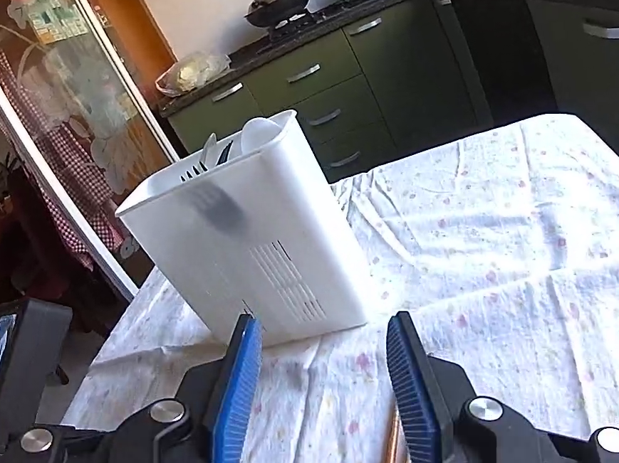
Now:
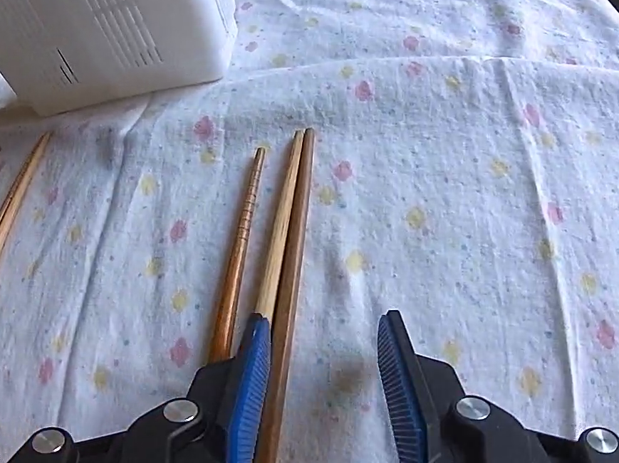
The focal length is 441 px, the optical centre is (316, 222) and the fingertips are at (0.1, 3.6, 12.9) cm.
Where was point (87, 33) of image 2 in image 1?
[271, 300]
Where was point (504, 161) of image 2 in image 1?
[555, 349]
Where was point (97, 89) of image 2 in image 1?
[278, 334]
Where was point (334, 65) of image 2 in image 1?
[441, 304]
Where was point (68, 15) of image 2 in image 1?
[256, 289]
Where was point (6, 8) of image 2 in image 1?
[208, 281]
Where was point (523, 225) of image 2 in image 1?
[567, 388]
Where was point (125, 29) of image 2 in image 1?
[300, 298]
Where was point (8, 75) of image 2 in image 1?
[206, 321]
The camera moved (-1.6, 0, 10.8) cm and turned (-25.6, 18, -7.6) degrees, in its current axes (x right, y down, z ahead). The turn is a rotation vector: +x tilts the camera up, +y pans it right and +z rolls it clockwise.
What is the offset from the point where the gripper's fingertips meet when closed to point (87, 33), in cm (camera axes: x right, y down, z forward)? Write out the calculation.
In image 1: (271, 300)
Lens distortion: too large to triangulate
Estimated depth ≈ 17.9 cm
Right of the camera ≈ -11.2 cm
Down from the camera ≈ -9.2 cm
Offset = (right, down, depth) - fingertips = (-11.2, -9.2, 17.9) - (0.1, 3.6, 12.9) = (-11.3, -12.8, 5.0) cm
Between the fingers? no
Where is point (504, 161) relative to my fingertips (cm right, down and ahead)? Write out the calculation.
In image 1: (555, 349)
Lens distortion: too large to triangulate
Estimated depth ≈ 16.3 cm
Right of the camera ≈ 7.5 cm
Down from the camera ≈ -2.5 cm
Offset = (right, down, depth) - fingertips = (7.5, -2.5, 16.3) - (0.1, 3.6, 12.9) = (7.4, -6.1, 3.4) cm
Between the fingers? no
